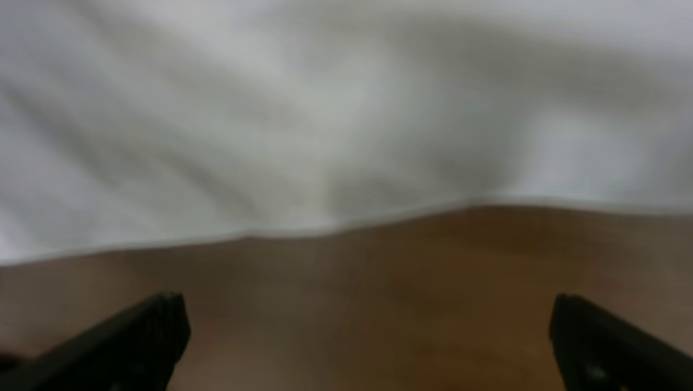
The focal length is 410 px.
Checking alignment with the white cloth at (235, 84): does the arm go left or right?
Confirmed: left.
Checking: how far is the white cloth from my camera right now, in metres?
0.125 meters, roughly.
Which direction, up or down in its own view, must the hand go to point right at the white cloth?
Up, as the camera sees it.
